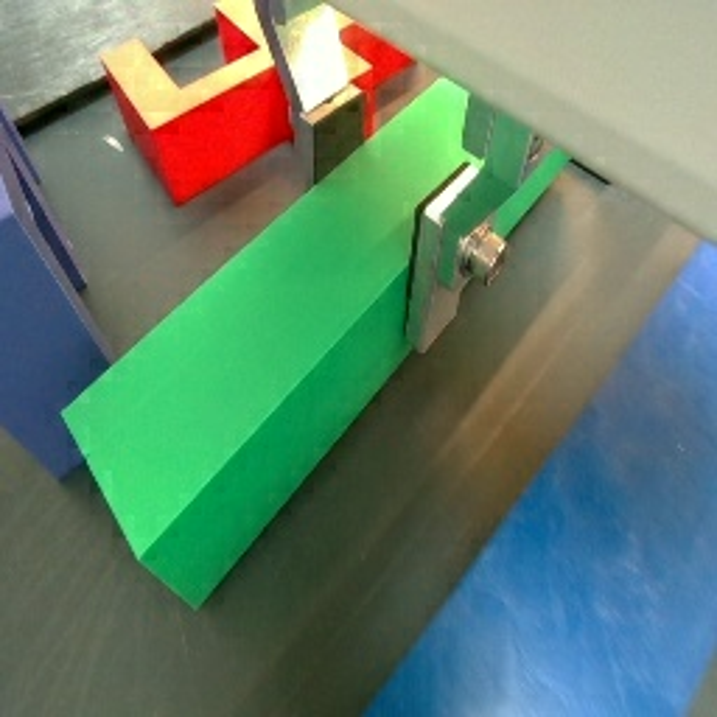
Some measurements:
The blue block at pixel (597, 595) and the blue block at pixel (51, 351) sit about 140mm from each other.
